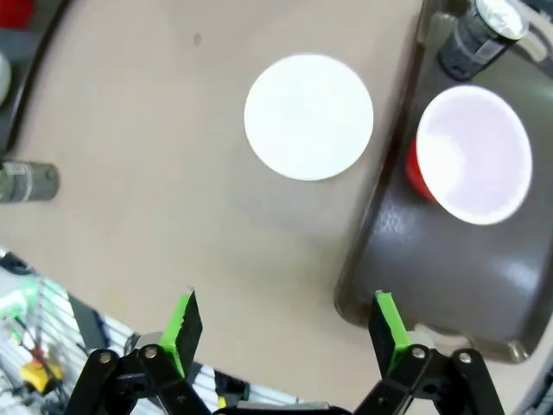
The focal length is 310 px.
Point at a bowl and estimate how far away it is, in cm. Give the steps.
Pixel: (308, 117)
Edge pixels: (244, 117), (373, 117)
Span in pixels = 373 − 244 = 129 px
Physical span ≈ 11.3 cm
Depth = focal length × physical span ÷ span in pixels = 310 × 11.3 ÷ 129 = 27.2 cm
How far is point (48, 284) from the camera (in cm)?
52.0
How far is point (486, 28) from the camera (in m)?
0.18
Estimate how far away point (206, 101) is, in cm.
31.9
